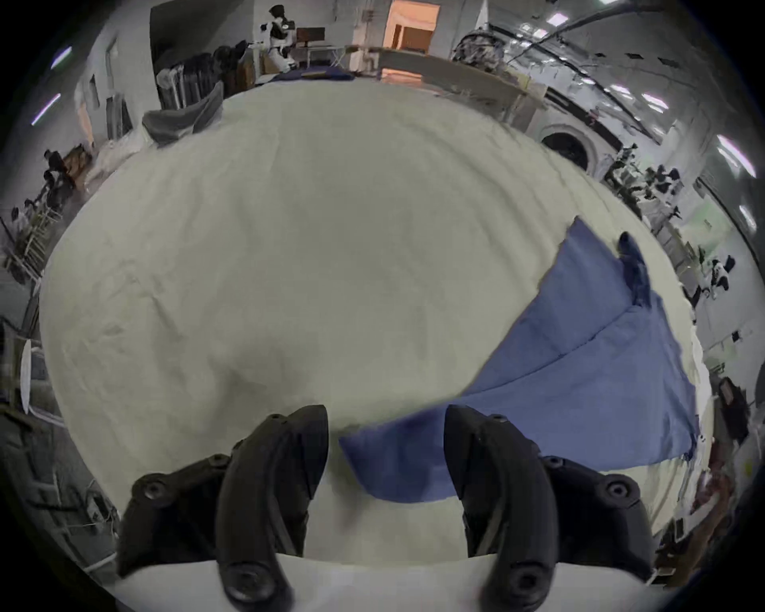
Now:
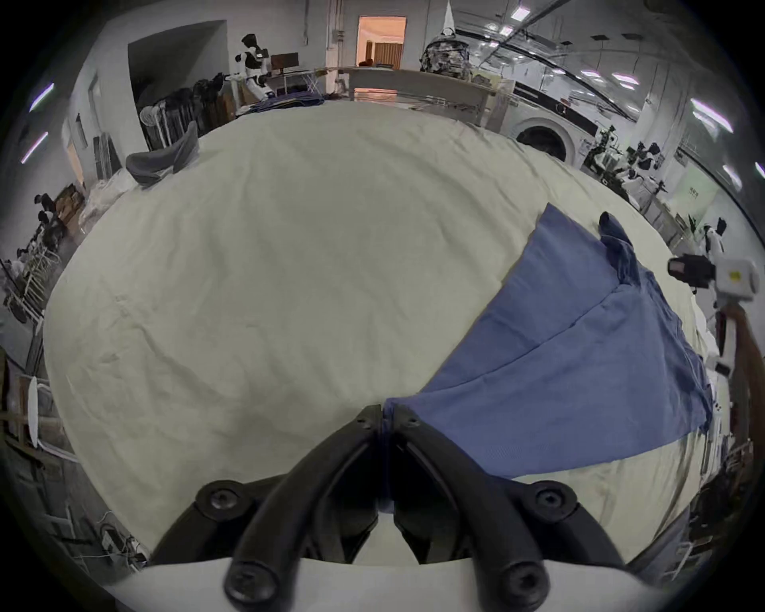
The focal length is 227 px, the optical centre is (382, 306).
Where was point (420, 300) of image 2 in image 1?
[462, 296]
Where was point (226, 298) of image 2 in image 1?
[252, 271]
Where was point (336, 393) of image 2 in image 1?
[375, 386]
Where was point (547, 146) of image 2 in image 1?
[570, 152]
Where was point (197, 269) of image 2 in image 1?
[217, 236]
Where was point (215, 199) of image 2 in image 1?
[240, 164]
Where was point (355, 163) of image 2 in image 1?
[393, 144]
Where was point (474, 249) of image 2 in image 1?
[511, 250]
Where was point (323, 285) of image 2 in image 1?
[364, 268]
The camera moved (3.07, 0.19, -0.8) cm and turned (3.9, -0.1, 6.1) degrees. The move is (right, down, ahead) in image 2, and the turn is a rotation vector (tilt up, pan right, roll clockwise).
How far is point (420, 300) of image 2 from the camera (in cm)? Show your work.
Same point in image 1: (462, 296)
Lens distortion: small
Without the rotation = (462, 296) rotated by (-3.9, 0.1, -6.1) degrees = (462, 303)
Shift in x = 462 - 420 = 42 px
Pixels from centre = 462 - 382 = 80 px
Depth = (focal length * move right - pixels from centre * move ahead) / shift = (227 * 3.07 - 80 * (-0.8)) / 42 = (696.89 - (-64)) / 42 = 760.89 / 42 = 18.1 cm
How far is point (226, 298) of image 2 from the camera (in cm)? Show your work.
Same point in image 1: (252, 271)
Lens distortion: too large to triangulate
Depth by eye ≈ 15.8 cm
